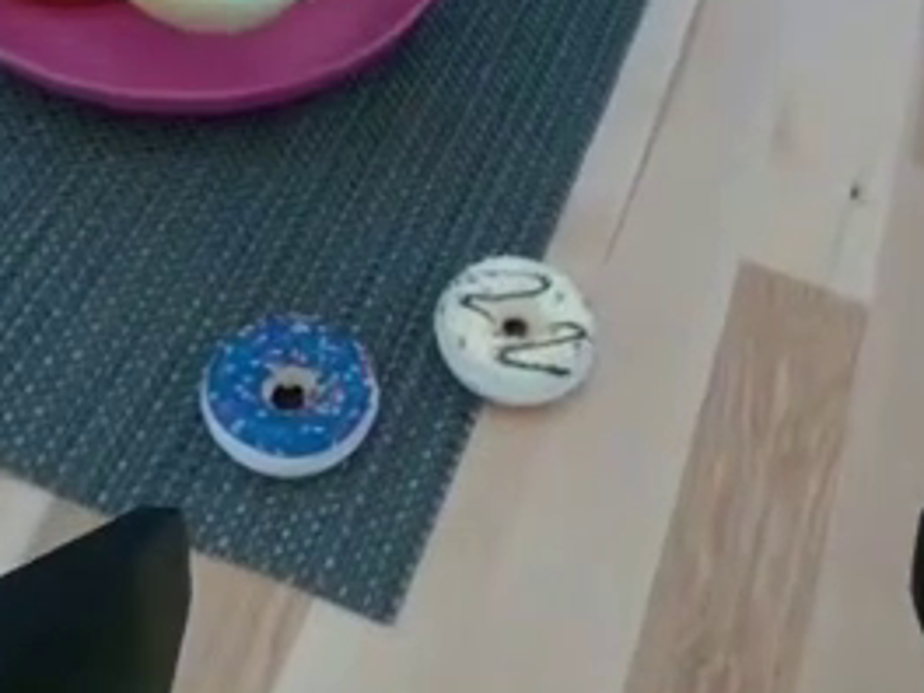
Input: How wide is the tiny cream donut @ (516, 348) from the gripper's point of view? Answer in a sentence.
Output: The tiny cream donut @ (516, 348) is roughly 4.8 cm across.
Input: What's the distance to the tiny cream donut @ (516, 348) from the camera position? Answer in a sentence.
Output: The depth of the tiny cream donut @ (516, 348) is 33.6 cm.
